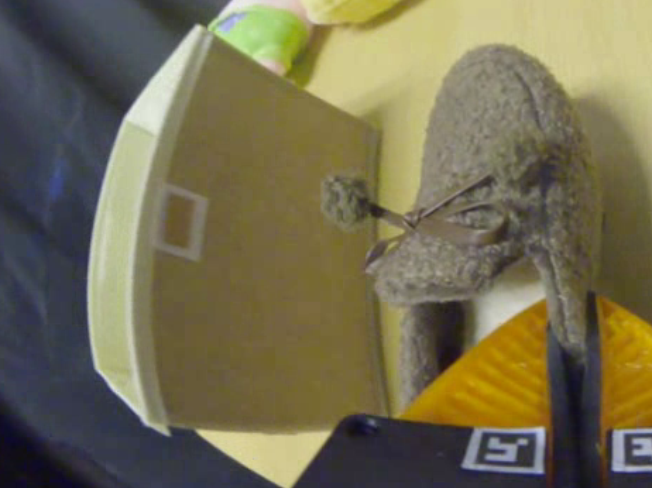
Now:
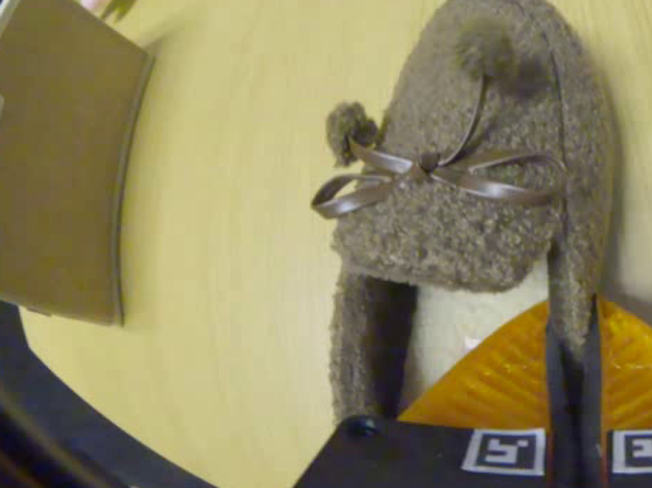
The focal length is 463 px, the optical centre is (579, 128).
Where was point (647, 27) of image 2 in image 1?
out of view
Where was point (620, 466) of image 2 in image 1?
on the gripper
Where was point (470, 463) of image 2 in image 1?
on the gripper
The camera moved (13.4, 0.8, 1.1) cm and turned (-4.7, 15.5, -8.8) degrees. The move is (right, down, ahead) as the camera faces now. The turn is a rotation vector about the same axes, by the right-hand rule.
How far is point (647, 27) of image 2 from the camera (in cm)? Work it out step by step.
In image 1: out of view, so can't triangulate
Depth by eye ≈ 23.8 cm
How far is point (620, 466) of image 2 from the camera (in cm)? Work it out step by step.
In image 1: it moves with the camera, so can't triangulate
Depth by eye ≈ 5.9 cm
